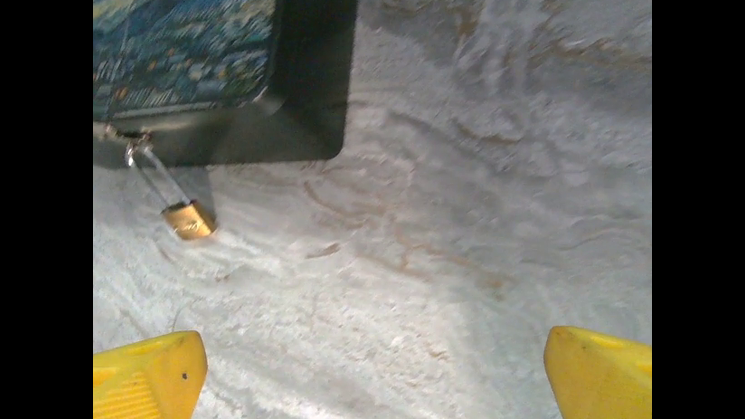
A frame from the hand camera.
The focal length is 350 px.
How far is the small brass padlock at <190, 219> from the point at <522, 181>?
214 mm
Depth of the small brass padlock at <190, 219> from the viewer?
242 mm
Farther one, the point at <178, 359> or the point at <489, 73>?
the point at <489, 73>
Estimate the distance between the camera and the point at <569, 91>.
193 mm
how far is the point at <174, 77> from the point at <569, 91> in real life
208 mm
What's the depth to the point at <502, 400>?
174 mm
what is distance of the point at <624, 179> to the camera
176 mm
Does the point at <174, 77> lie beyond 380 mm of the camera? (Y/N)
N
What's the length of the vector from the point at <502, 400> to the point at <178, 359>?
156 mm
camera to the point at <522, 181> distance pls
192 mm
